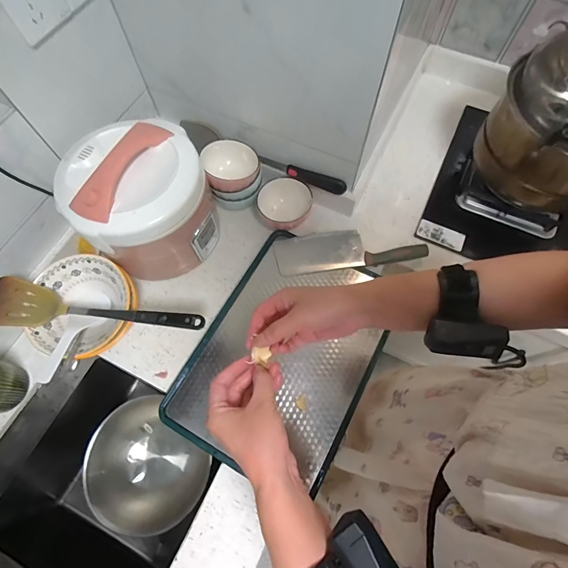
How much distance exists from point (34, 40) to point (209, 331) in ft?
1.664

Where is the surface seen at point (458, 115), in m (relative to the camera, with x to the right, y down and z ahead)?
(0.465, -0.447, 0.911)

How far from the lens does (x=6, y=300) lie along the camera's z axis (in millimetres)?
566

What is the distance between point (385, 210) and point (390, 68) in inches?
17.34

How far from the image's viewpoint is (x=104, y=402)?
0.803 m

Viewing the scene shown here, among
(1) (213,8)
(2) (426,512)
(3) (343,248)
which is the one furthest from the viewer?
(3) (343,248)

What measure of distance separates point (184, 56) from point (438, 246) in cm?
60.3

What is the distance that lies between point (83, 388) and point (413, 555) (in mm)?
754

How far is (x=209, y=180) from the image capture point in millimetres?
655

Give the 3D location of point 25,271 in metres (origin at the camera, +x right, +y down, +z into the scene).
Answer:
(-0.462, -0.022, 0.613)

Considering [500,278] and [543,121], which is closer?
[500,278]

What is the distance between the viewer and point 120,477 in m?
0.681

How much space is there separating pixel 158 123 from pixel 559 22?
865 millimetres

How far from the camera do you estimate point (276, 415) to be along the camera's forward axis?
331 millimetres

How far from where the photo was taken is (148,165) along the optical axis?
20.82 inches

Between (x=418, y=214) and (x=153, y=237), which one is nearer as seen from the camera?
(x=153, y=237)

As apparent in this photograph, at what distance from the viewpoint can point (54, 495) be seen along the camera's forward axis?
730mm

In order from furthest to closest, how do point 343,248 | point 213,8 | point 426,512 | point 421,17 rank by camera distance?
point 421,17 > point 343,248 > point 213,8 > point 426,512

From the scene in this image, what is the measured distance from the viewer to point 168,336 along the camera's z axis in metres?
0.649

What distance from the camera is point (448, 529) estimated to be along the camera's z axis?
0.247 m

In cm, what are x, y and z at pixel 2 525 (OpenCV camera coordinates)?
(-48.3, 41.3, 58.7)

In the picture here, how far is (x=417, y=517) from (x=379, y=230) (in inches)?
21.30

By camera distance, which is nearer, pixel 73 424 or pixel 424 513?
pixel 424 513
